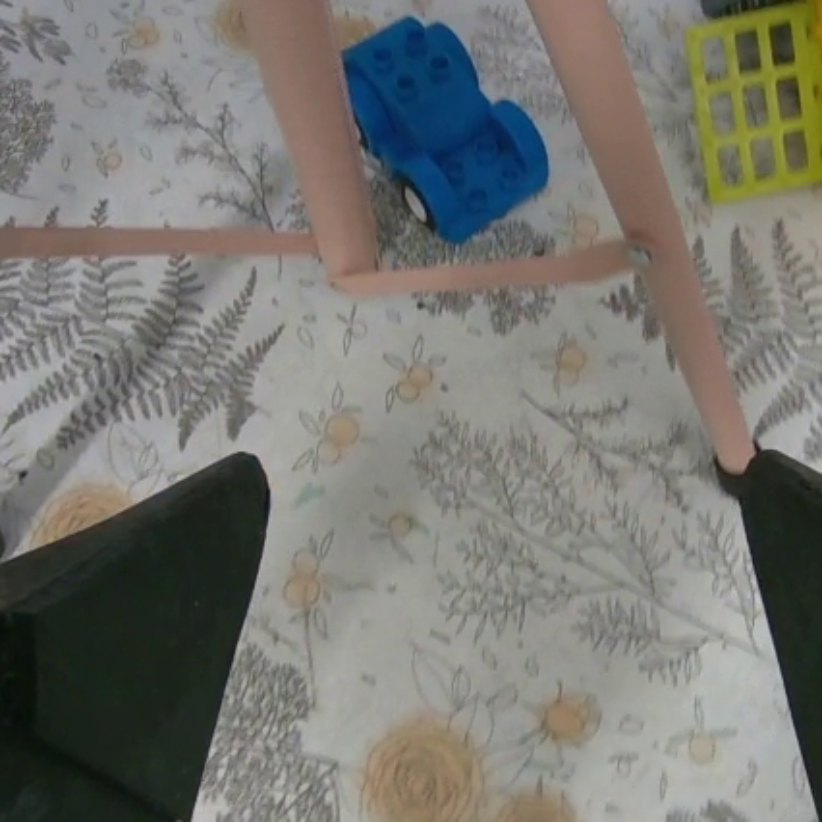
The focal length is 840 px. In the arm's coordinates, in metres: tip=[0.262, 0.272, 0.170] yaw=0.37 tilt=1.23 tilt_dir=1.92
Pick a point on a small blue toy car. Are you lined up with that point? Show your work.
Small blue toy car: at (456, 145)
Spot straight below the gripper: (489, 577)
Error right in the image ≈ -0.013 m
Error up in the image ≈ 0.167 m
Image right, in the arm's axes = (cos(yaw), sin(yaw)) = (cos(0.37), sin(0.37)) = (0.932, 0.362)
Image up, in the arm's axes = (-sin(yaw), cos(yaw)) = (-0.362, 0.932)
Move = error right × image right + error up × image up = -0.013 × (0.932, 0.362) + 0.167 × (-0.362, 0.932) = (-0.073, 0.151) m
New position = tip + move = (0.262, 0.272) + (-0.073, 0.151) = (0.189, 0.423) m
Length of the move = √((-0.073)² + 0.151²) = 0.168 m
Lined up (within 0.02 m)? 0.168 ≥ 0.02, so no
